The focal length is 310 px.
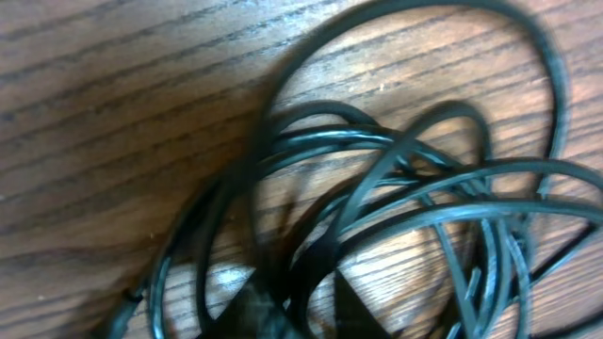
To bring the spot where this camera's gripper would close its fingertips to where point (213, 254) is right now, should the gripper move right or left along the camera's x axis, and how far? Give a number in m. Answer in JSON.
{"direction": "left", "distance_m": 0.028}

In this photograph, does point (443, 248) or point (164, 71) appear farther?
point (443, 248)

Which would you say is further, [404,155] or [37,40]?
[404,155]

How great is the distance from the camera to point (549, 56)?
11.2cm

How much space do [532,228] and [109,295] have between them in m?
0.167

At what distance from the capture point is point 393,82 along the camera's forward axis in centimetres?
9.9

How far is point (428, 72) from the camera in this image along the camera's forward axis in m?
0.101

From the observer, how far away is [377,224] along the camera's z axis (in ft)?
0.334

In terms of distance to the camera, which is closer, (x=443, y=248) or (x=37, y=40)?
(x=37, y=40)

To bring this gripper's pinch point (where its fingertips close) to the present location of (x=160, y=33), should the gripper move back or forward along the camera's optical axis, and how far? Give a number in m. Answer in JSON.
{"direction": "back", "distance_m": 0.017}

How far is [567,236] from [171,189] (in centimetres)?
17.3

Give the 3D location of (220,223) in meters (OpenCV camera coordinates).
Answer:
(-0.026, 0.017, 0.095)

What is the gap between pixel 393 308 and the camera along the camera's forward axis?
126 millimetres

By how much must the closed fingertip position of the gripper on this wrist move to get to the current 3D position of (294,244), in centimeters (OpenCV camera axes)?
(-0.2, -0.9, 0.7)

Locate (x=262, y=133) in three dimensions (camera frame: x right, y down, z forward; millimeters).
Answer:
(-12, -11, 92)

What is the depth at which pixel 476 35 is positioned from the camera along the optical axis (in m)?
0.102

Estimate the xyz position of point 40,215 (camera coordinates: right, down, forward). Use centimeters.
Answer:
(-7.2, 1.2, 8.3)

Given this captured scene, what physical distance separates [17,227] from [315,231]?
0.276ft

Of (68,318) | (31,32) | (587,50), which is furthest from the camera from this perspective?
(587,50)

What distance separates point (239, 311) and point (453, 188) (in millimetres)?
84

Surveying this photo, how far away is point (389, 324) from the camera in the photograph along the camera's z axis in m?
0.128

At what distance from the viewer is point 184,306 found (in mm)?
101

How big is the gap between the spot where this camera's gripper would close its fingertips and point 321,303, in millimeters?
27

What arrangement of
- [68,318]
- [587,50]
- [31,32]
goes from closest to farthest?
[31,32]
[68,318]
[587,50]

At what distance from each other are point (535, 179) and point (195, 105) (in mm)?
135

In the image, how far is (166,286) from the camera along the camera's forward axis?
3.84 inches

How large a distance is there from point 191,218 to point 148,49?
49 mm
